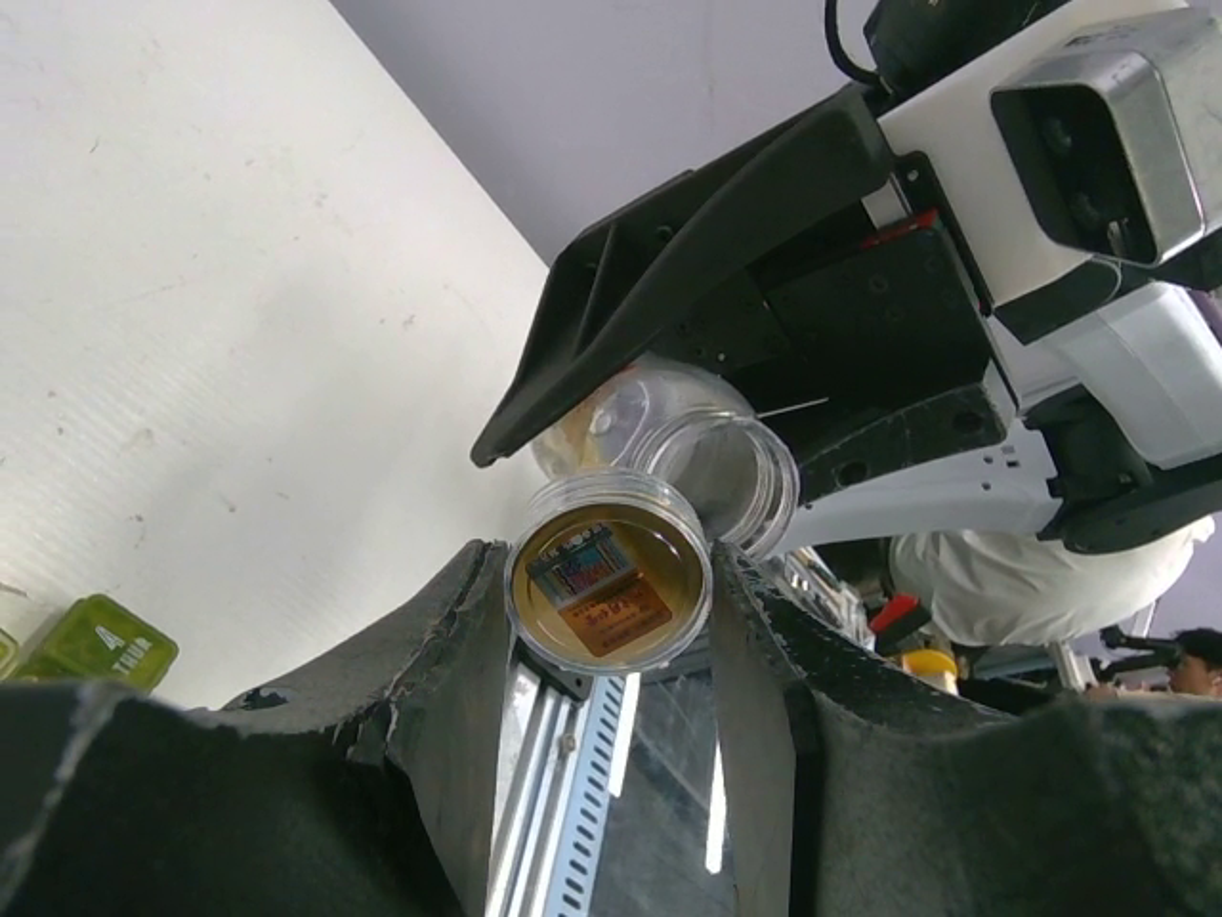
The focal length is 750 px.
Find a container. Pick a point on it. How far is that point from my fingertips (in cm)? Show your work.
Where the fingertips would meet: at (612, 557), depth ≈ 14.9 cm
Container: at (608, 574), depth ≈ 14.1 cm
Forward = object depth - fingertip depth = 14.1 - 14.9 = -0.8 cm
Right of the fingertips ≈ -0.1 cm
Down from the fingertips ≈ 0.2 cm
Total distance = √(forward² + right² + down²) = √((-0.8)² + (-0.1)² + 0.2²) = 0.8 cm
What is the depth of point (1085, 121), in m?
0.14
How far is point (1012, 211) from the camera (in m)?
0.18
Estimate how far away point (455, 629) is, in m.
0.10
